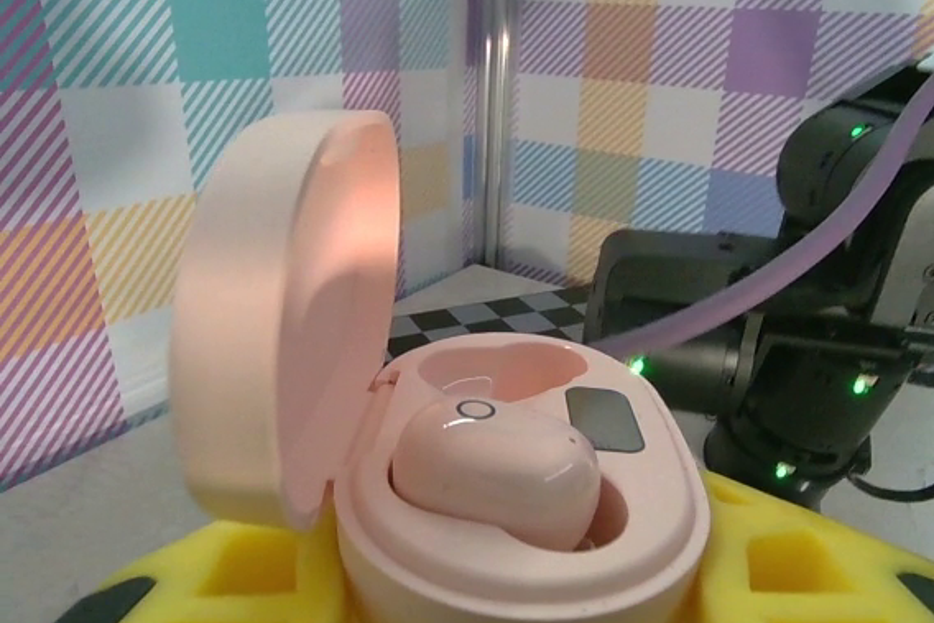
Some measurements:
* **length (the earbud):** 20 mm.
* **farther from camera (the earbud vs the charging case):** The charging case.
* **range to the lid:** 53 mm.
